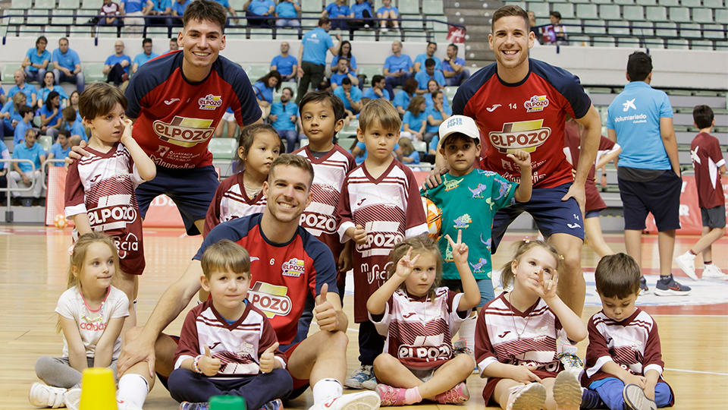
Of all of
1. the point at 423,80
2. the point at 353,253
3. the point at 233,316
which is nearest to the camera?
the point at 233,316

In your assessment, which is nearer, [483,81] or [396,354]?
[396,354]

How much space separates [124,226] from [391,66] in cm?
1158

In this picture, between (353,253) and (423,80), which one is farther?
(423,80)

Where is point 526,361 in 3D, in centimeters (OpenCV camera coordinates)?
(79, 76, 331)

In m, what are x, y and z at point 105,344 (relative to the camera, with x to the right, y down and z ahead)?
(-1.28, 0.69, 3.38)

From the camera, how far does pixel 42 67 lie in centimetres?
1433

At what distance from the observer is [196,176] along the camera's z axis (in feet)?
15.1

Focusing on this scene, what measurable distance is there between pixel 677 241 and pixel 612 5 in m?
9.27

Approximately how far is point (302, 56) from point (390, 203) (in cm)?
1049

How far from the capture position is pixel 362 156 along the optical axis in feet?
40.9

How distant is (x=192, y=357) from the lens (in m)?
2.93

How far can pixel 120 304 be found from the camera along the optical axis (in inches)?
138

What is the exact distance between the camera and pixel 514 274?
3.45 metres

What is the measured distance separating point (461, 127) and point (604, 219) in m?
10.3

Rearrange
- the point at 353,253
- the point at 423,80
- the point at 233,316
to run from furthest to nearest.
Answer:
1. the point at 423,80
2. the point at 353,253
3. the point at 233,316

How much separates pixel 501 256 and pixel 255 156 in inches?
234

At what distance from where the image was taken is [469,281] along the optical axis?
3.33m

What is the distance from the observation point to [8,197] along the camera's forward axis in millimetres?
12359

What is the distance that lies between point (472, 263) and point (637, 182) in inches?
135

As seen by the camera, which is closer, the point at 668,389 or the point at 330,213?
the point at 668,389

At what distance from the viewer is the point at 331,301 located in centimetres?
316

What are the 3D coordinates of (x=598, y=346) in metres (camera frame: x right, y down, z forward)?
(1.18, 0.71, 3.43)
